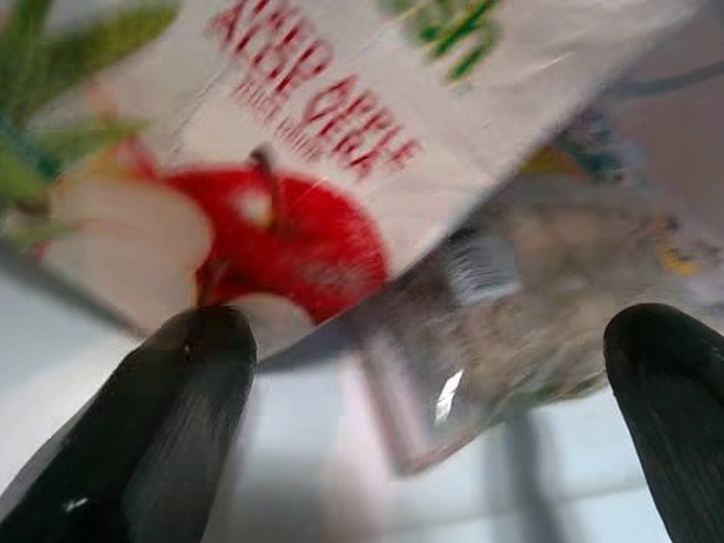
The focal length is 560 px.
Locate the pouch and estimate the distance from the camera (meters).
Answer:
[259, 145], 0.089 meters

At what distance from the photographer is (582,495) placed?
142mm

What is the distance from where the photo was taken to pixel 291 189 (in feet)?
0.297

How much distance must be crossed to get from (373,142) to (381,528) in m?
0.080

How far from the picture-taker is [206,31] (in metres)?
0.087

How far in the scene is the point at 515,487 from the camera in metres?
0.136

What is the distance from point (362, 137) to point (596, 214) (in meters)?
0.120

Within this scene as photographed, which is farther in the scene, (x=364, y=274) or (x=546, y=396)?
(x=546, y=396)

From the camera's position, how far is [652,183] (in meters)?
0.220

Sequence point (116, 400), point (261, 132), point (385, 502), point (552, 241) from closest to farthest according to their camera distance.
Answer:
point (116, 400) → point (261, 132) → point (385, 502) → point (552, 241)

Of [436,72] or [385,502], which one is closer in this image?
[436,72]

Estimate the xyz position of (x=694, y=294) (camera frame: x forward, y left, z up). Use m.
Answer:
(0.185, -0.113, -0.008)

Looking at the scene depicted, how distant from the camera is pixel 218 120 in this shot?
8.8 centimetres

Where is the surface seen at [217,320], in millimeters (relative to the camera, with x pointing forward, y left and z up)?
(91, 23, -8)

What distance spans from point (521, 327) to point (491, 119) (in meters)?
0.063

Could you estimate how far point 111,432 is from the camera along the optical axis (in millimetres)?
63

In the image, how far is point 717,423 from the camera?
0.067 m

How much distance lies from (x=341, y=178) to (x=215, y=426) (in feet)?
0.140
